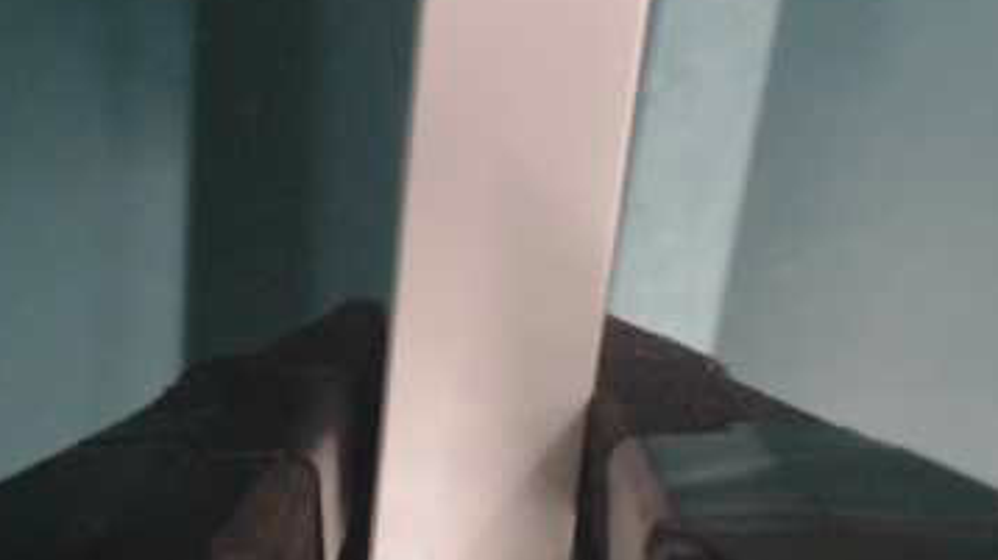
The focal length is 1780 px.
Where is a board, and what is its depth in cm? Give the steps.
Position in the image: (544, 20)
Opposite edges: (403, 222), (614, 240)
Size in pixels = √((614 − 403)² + (240 − 222)²) = 212 px
True size ≈ 1.5 cm
Depth = focal length × true size / size in pixels = 1780 × 1.5 / 212 = 12.6 cm
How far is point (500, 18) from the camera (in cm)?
11.7
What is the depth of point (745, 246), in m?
0.189
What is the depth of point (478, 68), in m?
0.118
